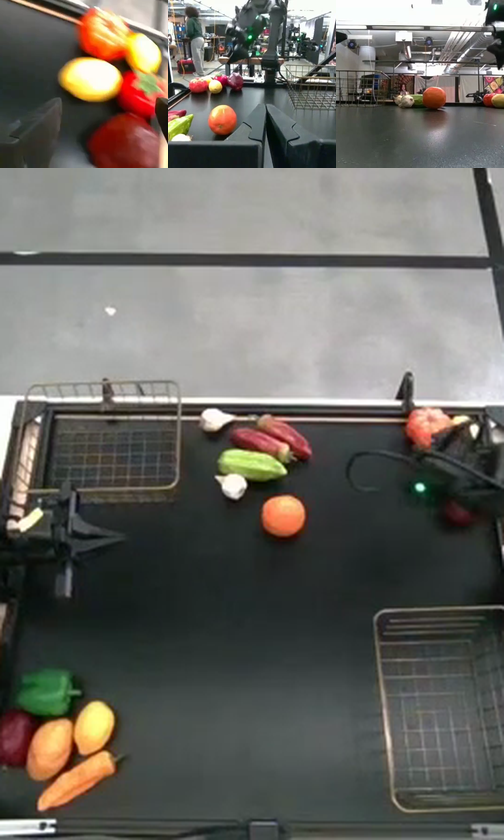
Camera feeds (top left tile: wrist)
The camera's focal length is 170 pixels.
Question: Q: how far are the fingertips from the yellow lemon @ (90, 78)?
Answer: 11.8 centimeters

